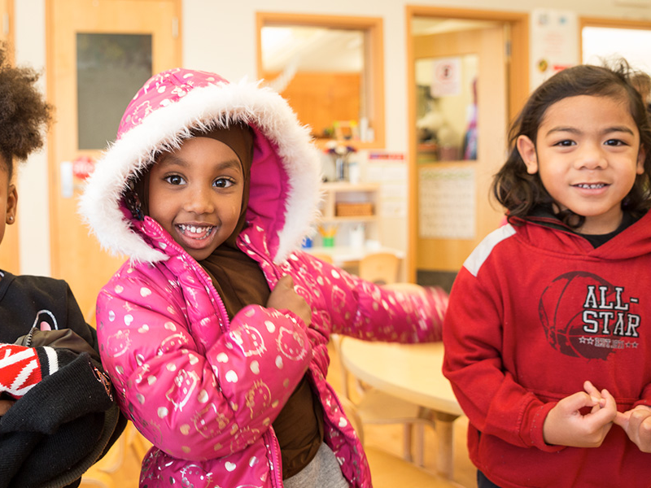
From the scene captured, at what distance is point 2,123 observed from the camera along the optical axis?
92cm

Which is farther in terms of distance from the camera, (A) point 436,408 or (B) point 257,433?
(A) point 436,408

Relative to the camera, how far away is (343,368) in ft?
7.57

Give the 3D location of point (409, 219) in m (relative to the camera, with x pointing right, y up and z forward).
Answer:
(0.72, 0.22, 5.06)

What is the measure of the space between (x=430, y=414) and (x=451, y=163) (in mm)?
4110

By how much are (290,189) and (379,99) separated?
4006 mm

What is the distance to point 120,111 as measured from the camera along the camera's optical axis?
4215 millimetres

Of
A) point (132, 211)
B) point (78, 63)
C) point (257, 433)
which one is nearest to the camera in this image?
point (257, 433)

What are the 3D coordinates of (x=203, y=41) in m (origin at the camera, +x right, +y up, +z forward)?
(-0.96, 1.59, 4.39)

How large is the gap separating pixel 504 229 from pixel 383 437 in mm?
1988

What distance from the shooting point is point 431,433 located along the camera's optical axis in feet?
9.52

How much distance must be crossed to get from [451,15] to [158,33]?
98.7 inches

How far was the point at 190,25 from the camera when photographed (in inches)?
172

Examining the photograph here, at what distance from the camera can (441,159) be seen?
589 cm

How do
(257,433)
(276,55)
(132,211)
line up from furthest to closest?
(276,55), (132,211), (257,433)

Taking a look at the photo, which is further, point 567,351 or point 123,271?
point 567,351

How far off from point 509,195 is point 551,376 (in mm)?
347

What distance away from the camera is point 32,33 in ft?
13.0

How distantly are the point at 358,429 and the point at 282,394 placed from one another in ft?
2.93

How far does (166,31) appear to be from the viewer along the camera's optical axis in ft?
14.1

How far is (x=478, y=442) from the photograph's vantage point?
1.10m

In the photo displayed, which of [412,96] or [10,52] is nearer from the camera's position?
[10,52]

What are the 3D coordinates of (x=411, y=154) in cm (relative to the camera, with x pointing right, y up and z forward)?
(73, 77, 502)
